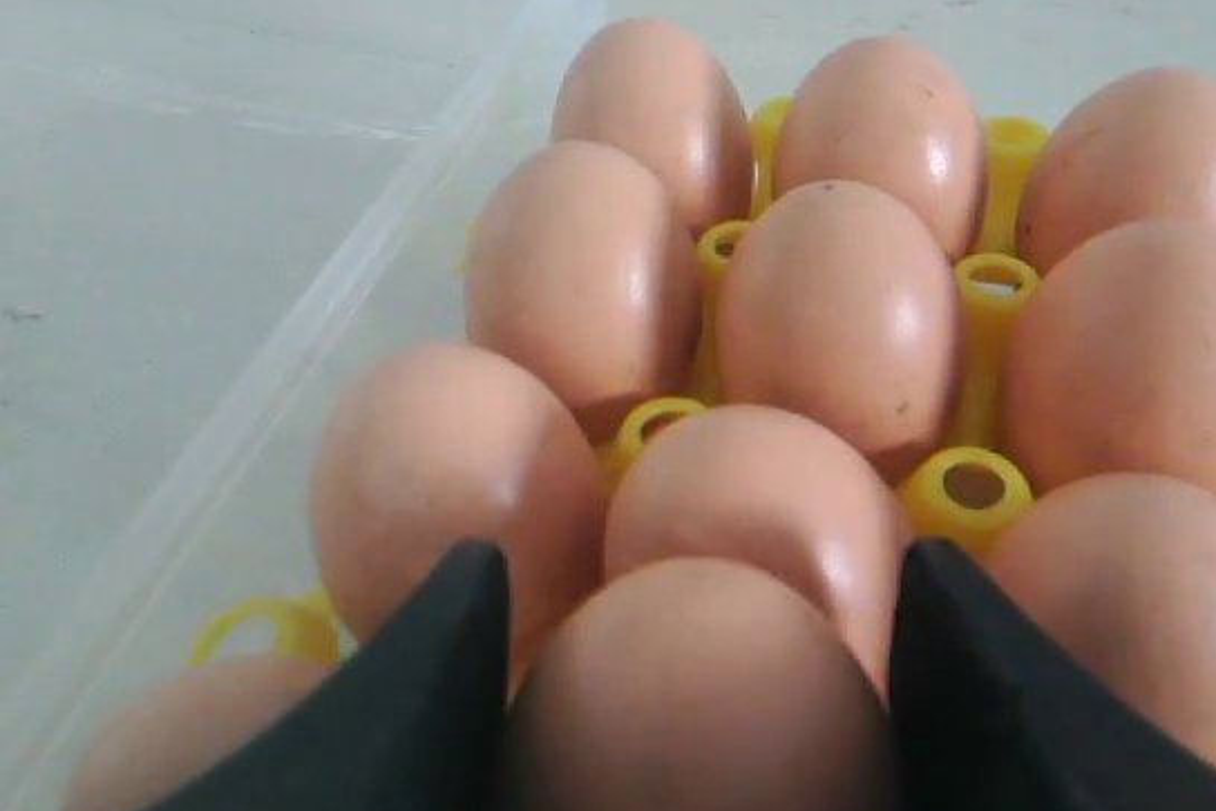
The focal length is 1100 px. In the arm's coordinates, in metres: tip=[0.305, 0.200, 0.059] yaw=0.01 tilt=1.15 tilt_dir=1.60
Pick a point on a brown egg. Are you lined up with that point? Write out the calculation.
Brown egg: at (696, 754)
Where the gripper would land if lowered vertically: (706, 617)
Gap right in the picture ≈ 0.000 m
Gap up in the picture ≈ -0.023 m
Picture right, in the arm's axes = (cos(yaw), sin(yaw)) = (cos(0.01), sin(0.01)) = (1.000, 0.010)
Picture up, in the arm's axes = (-sin(yaw), cos(yaw)) = (-0.010, 1.000)
Move = gap right · picture right + gap up · picture up = 0.000 · (1.000, 0.010) + (-0.023) · (-0.010, 1.000) = (0.000, -0.023) m
New position = tip + move = (0.305, 0.200) + (0.000, -0.023) = (0.305, 0.177) m
Length of the move = √(0.000² + (-0.023)²) = 0.023 m
Lined up (within 0.02 m)? 0.023 ≥ 0.02, so no
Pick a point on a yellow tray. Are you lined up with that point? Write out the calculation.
Yellow tray: at (975, 490)
Where the gripper would land if lowered vertically: (706, 617)
Gap right in the picture ≈ 0.041 m
Gap up in the picture ≈ 0.042 m
Picture right, in the arm's axes = (cos(yaw), sin(yaw)) = (cos(0.01), sin(0.01)) = (1.000, 0.010)
Picture up, in the arm's axes = (-sin(yaw), cos(yaw)) = (-0.010, 1.000)
Move = gap right · picture right + gap up · picture up = 0.041 · (1.000, 0.010) + 0.042 · (-0.010, 1.000) = (0.041, 0.042) m
New position = tip + move = (0.305, 0.200) + (0.041, 0.042) = (0.346, 0.242) m
Length of the move = √(0.041² + 0.042²) = 0.059 m
Lined up (within 0.02 m)? 0.059 ≥ 0.02, so no
